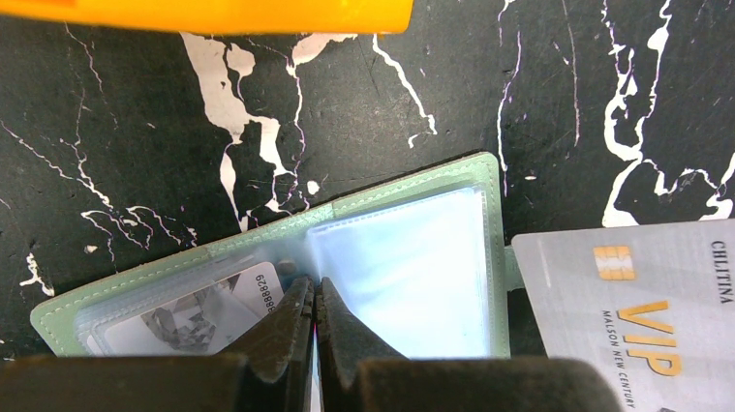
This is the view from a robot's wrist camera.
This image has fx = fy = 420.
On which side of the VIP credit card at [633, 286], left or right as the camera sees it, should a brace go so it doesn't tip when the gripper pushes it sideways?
right
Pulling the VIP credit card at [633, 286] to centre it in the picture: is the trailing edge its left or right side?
right
